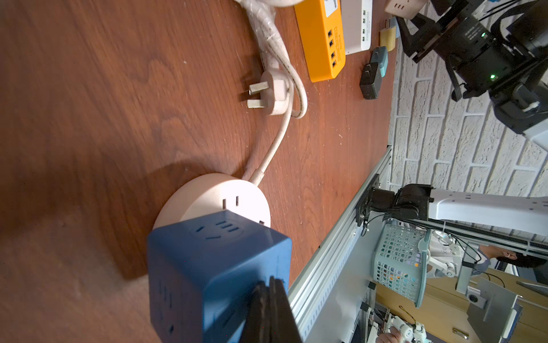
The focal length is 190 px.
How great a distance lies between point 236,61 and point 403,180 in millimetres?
911

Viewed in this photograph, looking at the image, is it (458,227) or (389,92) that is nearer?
(389,92)

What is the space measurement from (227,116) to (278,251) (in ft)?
0.371

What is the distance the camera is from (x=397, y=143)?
771 mm

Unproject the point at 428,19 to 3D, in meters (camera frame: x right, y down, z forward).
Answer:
(0.295, -0.270, 0.357)

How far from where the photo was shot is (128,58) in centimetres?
10.9

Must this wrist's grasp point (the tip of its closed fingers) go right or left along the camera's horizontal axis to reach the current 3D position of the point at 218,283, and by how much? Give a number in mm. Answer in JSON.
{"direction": "left", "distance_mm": 20}

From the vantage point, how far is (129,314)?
13.2cm

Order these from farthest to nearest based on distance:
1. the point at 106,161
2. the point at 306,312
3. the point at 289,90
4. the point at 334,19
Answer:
1. the point at 306,312
2. the point at 334,19
3. the point at 289,90
4. the point at 106,161

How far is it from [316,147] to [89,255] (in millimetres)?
268

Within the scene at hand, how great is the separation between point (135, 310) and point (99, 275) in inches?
1.50

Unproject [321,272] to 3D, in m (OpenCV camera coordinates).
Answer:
(0.102, 0.185, 0.385)

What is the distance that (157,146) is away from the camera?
128mm

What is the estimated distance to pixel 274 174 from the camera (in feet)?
0.750

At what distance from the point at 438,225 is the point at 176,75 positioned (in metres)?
0.889

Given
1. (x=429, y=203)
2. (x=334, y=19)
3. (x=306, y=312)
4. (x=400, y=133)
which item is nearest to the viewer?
(x=334, y=19)

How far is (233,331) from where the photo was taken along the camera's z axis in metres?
0.081

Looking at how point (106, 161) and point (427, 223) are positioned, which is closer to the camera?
point (106, 161)

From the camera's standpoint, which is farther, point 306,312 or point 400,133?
point 400,133

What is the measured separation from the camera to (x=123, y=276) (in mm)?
126

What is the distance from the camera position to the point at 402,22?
0.384 meters

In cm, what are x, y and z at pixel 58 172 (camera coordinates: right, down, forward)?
(-10.7, -0.1, 9.6)

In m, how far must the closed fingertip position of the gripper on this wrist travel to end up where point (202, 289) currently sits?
0.038

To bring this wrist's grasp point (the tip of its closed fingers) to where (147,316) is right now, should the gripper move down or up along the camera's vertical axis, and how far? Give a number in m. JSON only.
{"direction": "down", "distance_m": 0.049}

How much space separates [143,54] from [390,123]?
2.802 ft

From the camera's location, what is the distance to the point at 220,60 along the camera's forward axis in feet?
0.494

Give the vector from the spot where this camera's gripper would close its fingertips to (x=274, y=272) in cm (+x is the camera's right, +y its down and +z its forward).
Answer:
(0.2, -0.3, 0.3)
